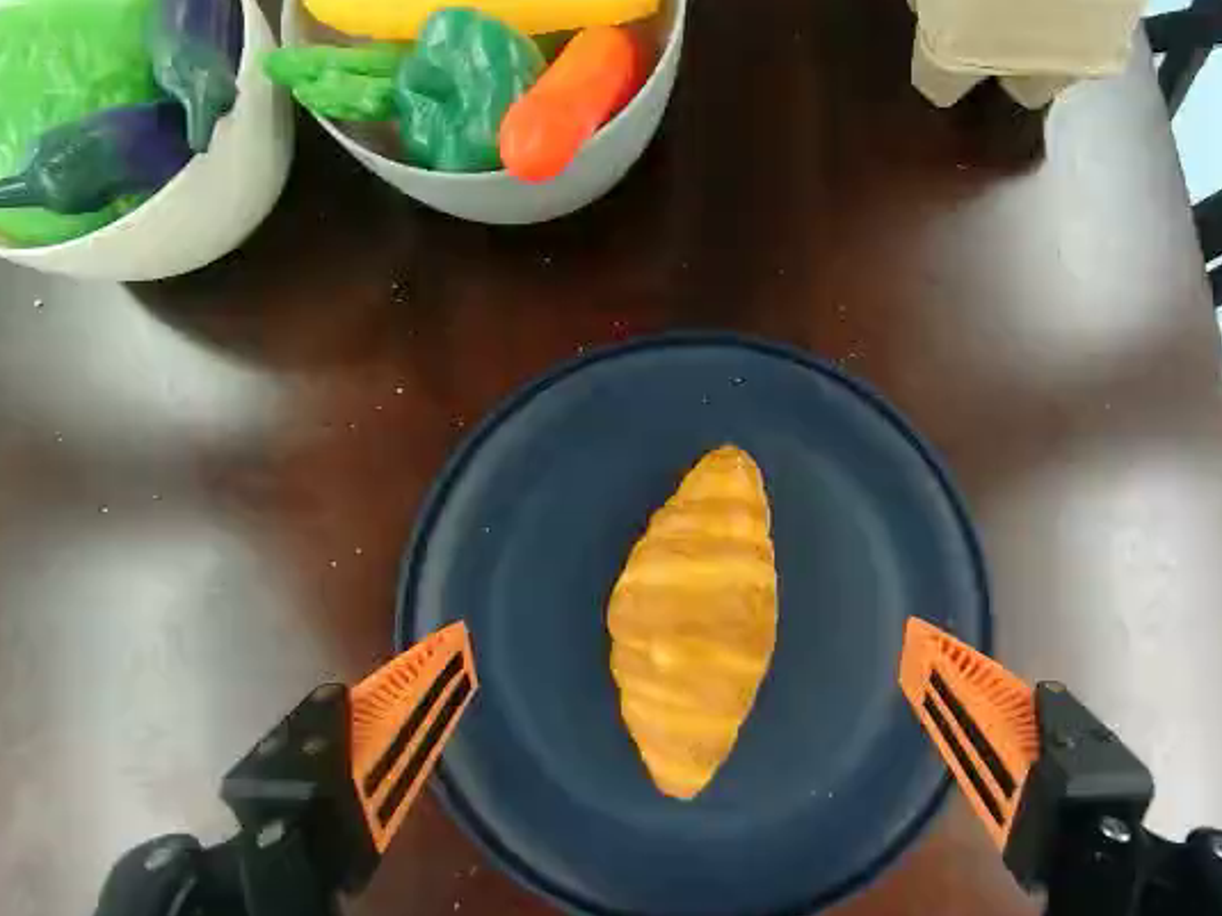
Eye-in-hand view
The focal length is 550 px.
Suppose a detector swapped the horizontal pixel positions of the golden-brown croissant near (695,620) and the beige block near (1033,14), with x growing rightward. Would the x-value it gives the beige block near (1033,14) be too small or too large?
too small
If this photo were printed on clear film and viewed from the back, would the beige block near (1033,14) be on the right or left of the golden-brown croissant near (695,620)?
left
